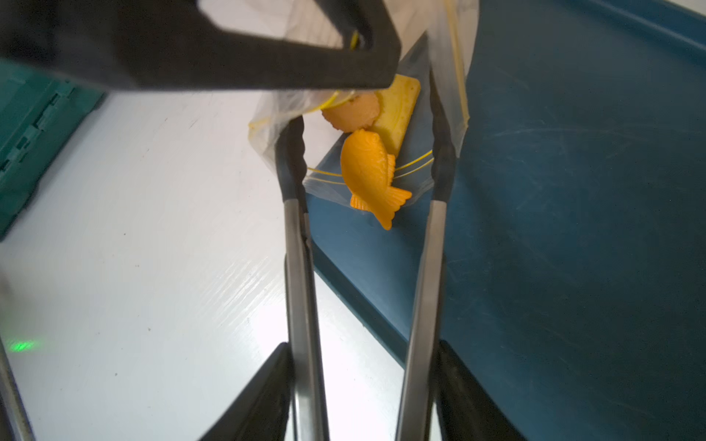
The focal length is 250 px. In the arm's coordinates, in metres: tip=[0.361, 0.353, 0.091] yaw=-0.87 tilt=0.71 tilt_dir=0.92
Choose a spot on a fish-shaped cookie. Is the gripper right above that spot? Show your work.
Fish-shaped cookie: at (366, 172)
Where the gripper would land: (378, 323)
Offset right in the picture ≈ -0.005 m
Offset up in the picture ≈ 0.090 m
Picture right, in the arm's axes = (cos(yaw), sin(yaw)) = (cos(-0.87), sin(-0.87)) = (0.645, -0.764)
Picture up, in the arm's axes = (-sin(yaw), cos(yaw)) = (0.764, 0.645)
Move = offset right × picture right + offset up × picture up = -0.005 × (0.645, -0.764) + 0.090 × (0.764, 0.645) = (0.066, 0.062) m
Goal = tip + move = (0.361, 0.353) + (0.066, 0.062) = (0.427, 0.415) m
Length of the move = √(0.066² + 0.062²) = 0.091 m
Lined up (within 0.02 m)? 0.091 ≥ 0.02, so no
